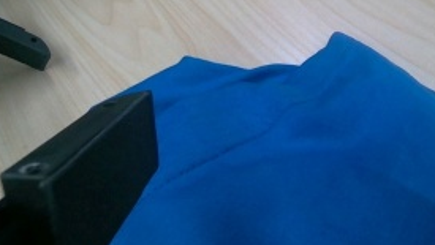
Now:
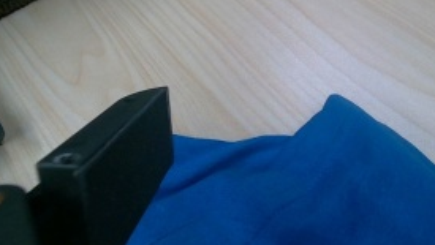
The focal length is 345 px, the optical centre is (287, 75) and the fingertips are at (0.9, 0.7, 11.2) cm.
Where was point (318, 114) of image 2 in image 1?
[323, 49]
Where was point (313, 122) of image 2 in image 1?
[318, 56]
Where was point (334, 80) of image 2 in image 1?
[337, 24]
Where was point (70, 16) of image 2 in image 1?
out of view
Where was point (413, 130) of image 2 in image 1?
[406, 64]
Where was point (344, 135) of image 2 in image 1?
[346, 66]
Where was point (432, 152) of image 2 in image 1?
[422, 79]
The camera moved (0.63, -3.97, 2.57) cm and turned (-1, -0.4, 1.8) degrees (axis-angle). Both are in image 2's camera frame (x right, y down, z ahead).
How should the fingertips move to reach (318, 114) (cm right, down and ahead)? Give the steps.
Match in image 1: (323, 49)
Lens distortion: small
Corrected for the turn = (323, 49) rotated by (1, 0.4, -1.8) degrees = (325, 42)
Parallax in y = 42 - 114 = -72 px
Pixels from centre = 42 - 75 = -33 px
Depth = (focal length × move down - pixels from centre × move ahead) / parallax = (345 × (-3.97) - (-33) × 2.57) / (-72) = (-1369.65 - (-84.81)) / (-72) = -1284.84 / (-72) = 17.8 cm
Right of the camera = (x - centre x) × depth / focal length = (318 - 287) × 17.8 / 345 = 1.6 cm
Down from the camera = (y - centre y) × depth / focal length = (114 - 75) × 17.8 / 345 = 2.0 cm
Offset = (right, down, depth) - fingertips = (1.6, 2.0, 17.8) - (0.9, 0.7, 11.2) = (0.7, 1.3, 6.6) cm
Between the fingers? no
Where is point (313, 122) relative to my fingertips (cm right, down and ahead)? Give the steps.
Match in image 1: (318, 56)
Lens distortion: small
Corrected for the turn = (318, 56) rotated by (1, 0.4, -1.8) degrees = (320, 49)
Parallax in y = 49 - 122 = -73 px
Pixels from centre = 49 - 75 = -26 px
Depth = (focal length × move down - pixels from centre × move ahead) / parallax = (345 × (-3.97) - (-26) × 2.57) / (-73) = (-1369.65 - (-66.82)) / (-73) = -1302.83 / (-73) = 17.8 cm
Right of the camera = (x - centre x) × depth / focal length = (313 - 287) × 17.8 / 345 = 1.3 cm
Down from the camera = (y - centre y) × depth / focal length = (122 - 75) × 17.8 / 345 = 2.4 cm
Offset = (right, down, depth) - fingertips = (1.3, 2.4, 17.8) - (0.9, 0.7, 11.2) = (0.4, 1.7, 6.6) cm
Between the fingers? no
